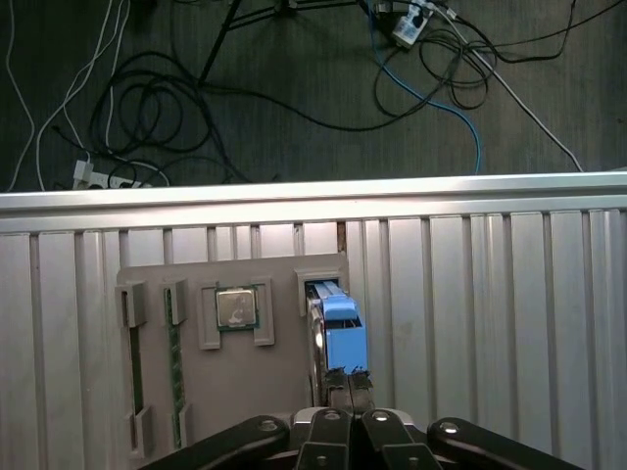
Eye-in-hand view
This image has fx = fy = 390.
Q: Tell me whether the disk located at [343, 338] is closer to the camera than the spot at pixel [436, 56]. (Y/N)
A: Y.
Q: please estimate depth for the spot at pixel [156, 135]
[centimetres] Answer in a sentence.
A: The depth of the spot at pixel [156, 135] is 117.4 centimetres.
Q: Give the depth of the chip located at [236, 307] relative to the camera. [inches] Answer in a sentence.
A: The chip located at [236, 307] sits 13.1 inches from the camera.
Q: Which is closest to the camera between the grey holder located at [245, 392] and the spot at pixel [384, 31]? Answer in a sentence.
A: Between the spot at pixel [384, 31] and the grey holder located at [245, 392], the nearer to the camera turns out to be the grey holder located at [245, 392].
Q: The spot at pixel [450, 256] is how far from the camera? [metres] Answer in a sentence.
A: The spot at pixel [450, 256] lies at roughly 0.363 metres from the camera.
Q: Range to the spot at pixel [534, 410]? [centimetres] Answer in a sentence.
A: From where the picture was taken, the spot at pixel [534, 410] is about 36.6 centimetres away.
